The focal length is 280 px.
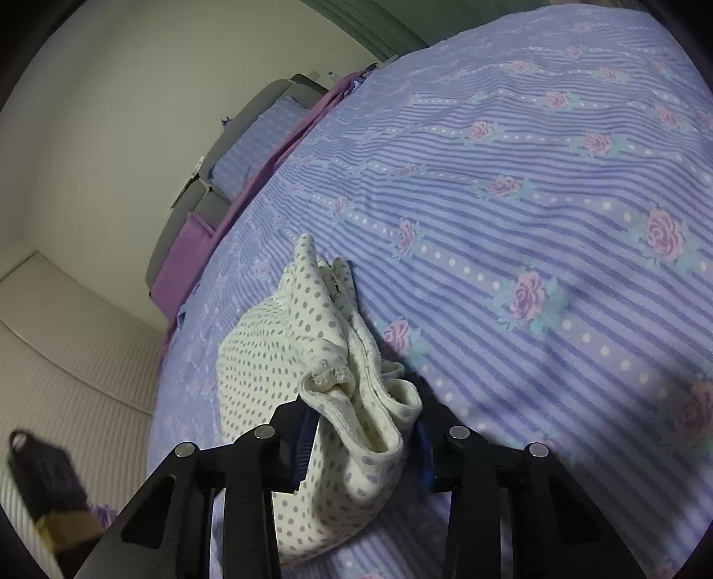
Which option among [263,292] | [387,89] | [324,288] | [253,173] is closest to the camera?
[324,288]

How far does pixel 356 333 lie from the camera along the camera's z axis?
0.116 meters

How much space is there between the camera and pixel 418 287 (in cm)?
12.5

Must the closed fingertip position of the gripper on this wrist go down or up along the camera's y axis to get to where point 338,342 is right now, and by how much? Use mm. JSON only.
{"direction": "up", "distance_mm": 21}

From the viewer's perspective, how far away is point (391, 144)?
20.4cm

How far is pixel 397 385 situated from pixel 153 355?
7.750ft

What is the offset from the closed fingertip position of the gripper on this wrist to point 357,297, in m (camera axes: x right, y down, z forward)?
(-0.002, -0.042, 0.024)

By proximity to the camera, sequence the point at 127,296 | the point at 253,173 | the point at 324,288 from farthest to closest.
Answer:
the point at 127,296 → the point at 253,173 → the point at 324,288

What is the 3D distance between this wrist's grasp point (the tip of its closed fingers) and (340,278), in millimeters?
60

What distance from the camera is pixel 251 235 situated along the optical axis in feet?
1.379

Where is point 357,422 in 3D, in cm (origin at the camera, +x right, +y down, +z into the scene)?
(0.0, 3.9, 8.6)

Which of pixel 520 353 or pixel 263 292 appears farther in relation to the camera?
pixel 263 292

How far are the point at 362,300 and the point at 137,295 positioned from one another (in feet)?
8.098

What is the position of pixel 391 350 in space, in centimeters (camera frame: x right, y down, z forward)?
(1.4, 2.0, 12.2)

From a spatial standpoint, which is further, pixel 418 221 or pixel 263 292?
pixel 263 292

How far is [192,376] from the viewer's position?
34.1 cm

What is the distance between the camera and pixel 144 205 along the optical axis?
1472 mm

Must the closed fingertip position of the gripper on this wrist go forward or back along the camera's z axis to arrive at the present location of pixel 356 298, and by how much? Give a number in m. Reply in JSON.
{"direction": "forward", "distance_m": 0.024}

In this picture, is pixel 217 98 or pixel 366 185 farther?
pixel 217 98

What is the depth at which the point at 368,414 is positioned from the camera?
0.089m

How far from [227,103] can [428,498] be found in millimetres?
2163

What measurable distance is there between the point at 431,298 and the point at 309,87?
181.4cm

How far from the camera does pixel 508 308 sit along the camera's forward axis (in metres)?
0.090

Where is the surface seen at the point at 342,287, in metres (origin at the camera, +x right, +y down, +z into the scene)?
(-0.009, -0.010, 0.148)

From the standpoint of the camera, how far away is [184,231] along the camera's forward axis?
141.0 cm

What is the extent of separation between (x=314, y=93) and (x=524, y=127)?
1708 mm

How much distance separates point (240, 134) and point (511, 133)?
1.700 metres
